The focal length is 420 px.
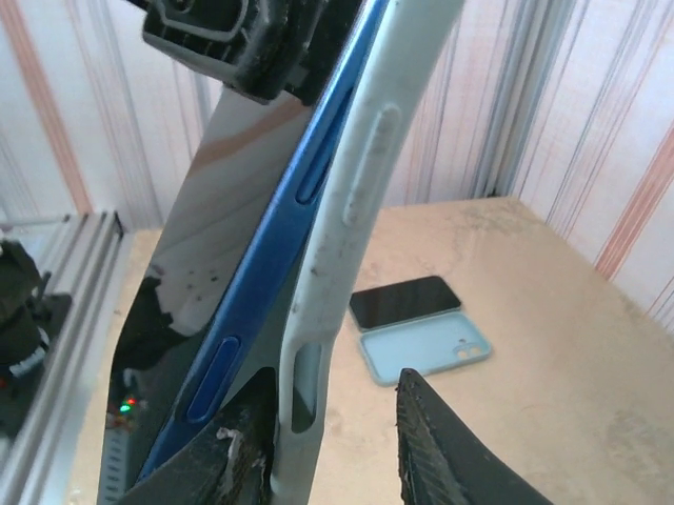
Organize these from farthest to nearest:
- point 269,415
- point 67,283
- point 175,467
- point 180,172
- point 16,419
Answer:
point 180,172 > point 67,283 > point 16,419 > point 269,415 > point 175,467

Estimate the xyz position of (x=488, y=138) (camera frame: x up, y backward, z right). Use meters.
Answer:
(0.215, -0.794, 0.295)

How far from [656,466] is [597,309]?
8.58 inches

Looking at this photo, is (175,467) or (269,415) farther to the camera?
(269,415)

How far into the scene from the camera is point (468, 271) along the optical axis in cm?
62.3

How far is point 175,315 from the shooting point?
0.106 m

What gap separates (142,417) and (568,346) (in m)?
0.540

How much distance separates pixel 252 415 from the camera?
75mm

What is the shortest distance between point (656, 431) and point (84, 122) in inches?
33.09

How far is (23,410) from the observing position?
1.374 feet

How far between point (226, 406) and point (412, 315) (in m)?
0.477

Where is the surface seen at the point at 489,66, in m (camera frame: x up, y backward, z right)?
(0.316, -0.711, 0.267)

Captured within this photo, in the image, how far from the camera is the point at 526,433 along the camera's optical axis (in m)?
0.419

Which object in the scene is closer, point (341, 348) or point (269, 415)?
point (269, 415)

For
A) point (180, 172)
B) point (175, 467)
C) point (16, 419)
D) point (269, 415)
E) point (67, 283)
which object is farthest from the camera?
point (180, 172)

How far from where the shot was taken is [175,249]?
0.368 feet

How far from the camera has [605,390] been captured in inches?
18.21

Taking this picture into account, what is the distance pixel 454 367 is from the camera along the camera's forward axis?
480 mm

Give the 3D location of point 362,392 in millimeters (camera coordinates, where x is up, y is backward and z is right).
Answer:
(-156, -452, 31)

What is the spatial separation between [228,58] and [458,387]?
444 millimetres

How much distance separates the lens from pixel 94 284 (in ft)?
1.932

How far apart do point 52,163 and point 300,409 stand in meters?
0.752
